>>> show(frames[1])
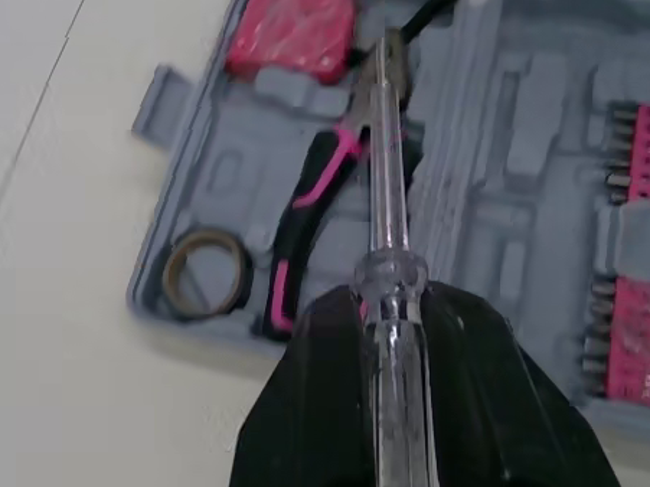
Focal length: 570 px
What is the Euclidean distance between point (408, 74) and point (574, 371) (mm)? 150 mm
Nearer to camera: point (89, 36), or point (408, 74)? point (408, 74)
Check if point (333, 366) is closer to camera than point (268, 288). yes
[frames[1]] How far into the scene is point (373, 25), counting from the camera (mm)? 283 mm
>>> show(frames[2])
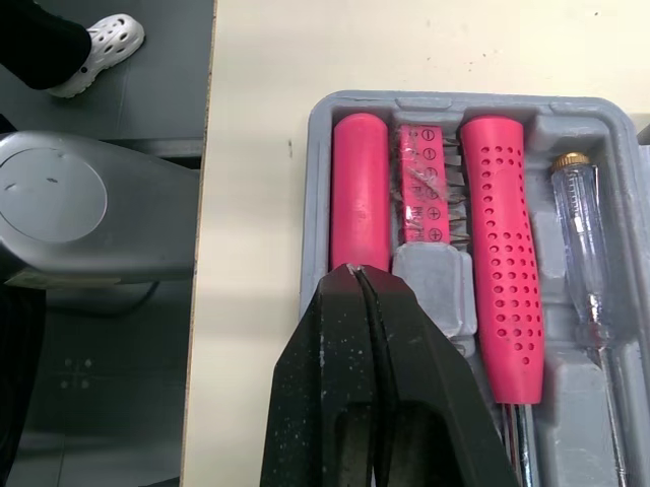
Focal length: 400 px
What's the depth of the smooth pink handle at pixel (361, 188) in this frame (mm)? 136 mm
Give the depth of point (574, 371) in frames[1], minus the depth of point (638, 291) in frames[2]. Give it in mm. 78 mm
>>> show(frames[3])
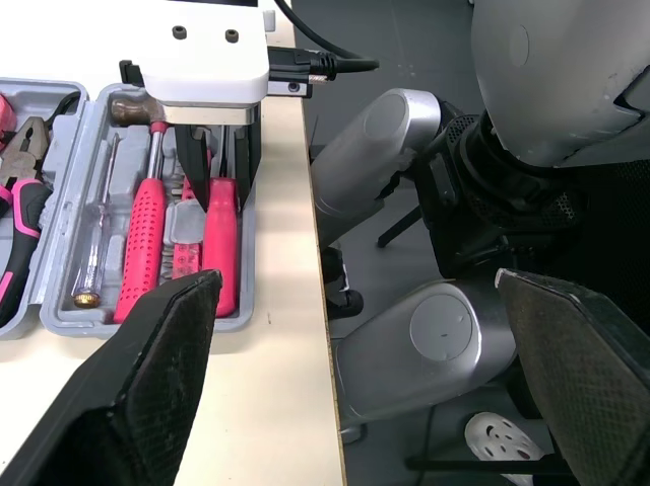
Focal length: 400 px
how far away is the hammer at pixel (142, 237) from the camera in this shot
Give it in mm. 244 mm
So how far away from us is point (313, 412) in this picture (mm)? 228 mm
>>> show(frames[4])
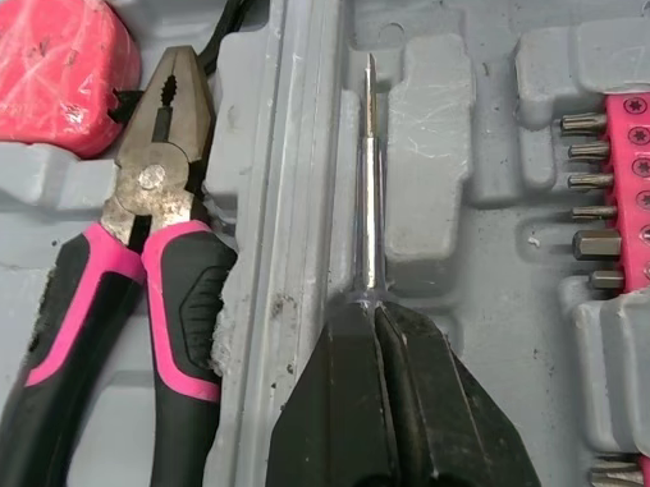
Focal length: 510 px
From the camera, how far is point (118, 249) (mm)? 125 mm
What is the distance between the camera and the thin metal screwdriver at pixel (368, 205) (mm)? 116 mm
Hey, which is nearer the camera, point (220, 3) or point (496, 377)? point (496, 377)
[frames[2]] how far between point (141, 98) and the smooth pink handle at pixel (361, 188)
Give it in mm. 965 mm
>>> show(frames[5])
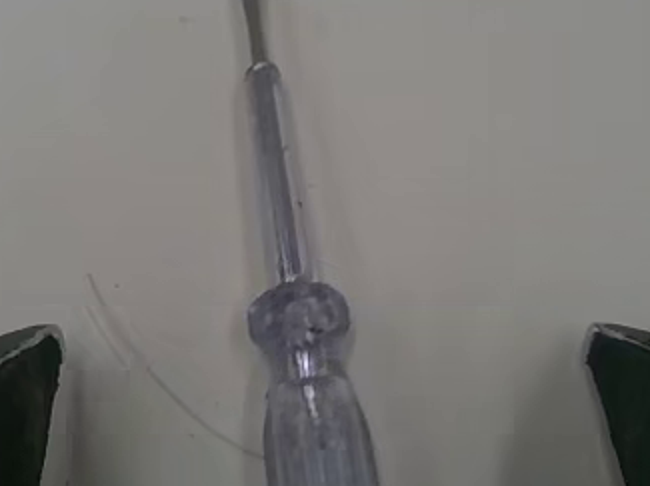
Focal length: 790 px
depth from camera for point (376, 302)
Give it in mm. 105 mm
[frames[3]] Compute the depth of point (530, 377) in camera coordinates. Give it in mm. 88 mm
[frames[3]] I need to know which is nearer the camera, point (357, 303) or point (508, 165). point (508, 165)
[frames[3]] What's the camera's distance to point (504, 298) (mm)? 102 mm
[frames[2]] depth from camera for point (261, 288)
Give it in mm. 149 mm
